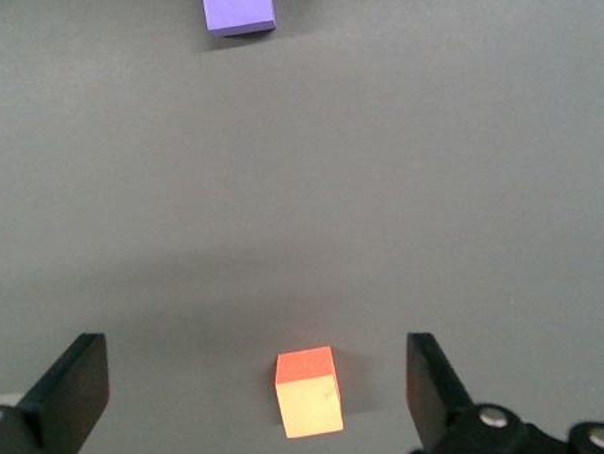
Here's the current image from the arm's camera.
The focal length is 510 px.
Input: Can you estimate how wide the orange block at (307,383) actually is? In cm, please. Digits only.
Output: 6.2
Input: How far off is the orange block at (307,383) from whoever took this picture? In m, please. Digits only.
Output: 0.517
